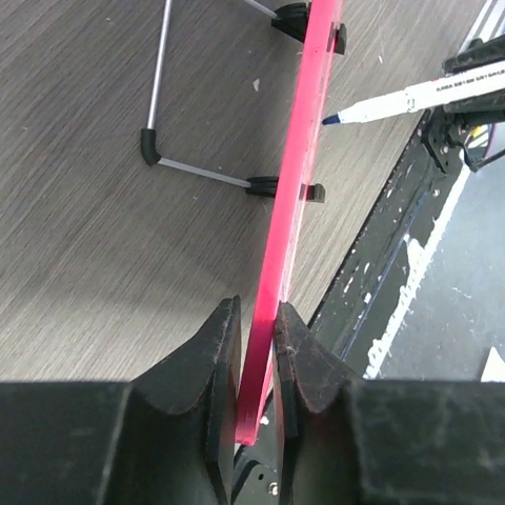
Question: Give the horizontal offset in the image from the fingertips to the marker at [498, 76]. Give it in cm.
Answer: 9.3 centimetres to the right

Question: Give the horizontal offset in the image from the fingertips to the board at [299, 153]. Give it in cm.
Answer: 1.3 centimetres to the right

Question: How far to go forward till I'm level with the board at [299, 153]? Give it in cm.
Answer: 2.1 centimetres

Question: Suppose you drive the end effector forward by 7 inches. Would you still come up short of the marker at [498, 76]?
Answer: no

